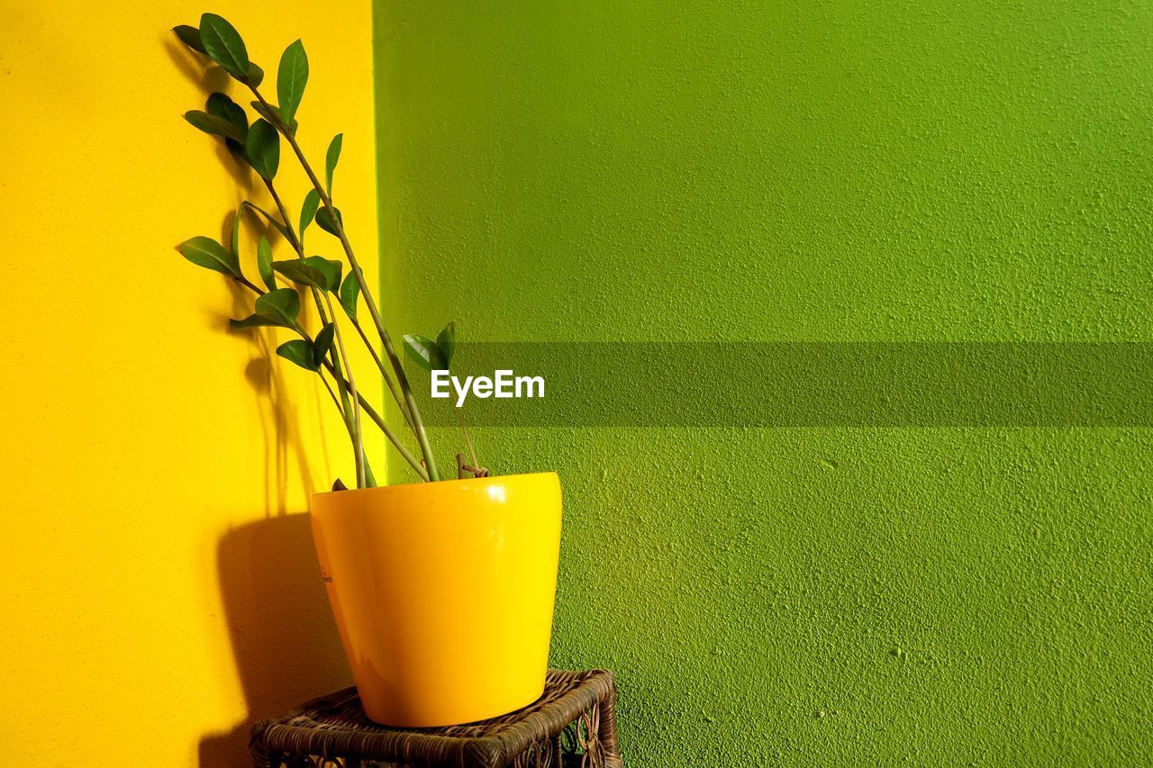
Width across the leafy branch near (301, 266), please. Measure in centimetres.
~13.1 centimetres
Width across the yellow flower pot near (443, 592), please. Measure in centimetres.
~19.2 centimetres
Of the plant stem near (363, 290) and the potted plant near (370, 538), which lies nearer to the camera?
the potted plant
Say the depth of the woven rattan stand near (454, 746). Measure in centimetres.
~72.4 centimetres
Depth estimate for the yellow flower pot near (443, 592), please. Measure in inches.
~30.4 inches
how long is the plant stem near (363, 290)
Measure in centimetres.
~39.0 centimetres
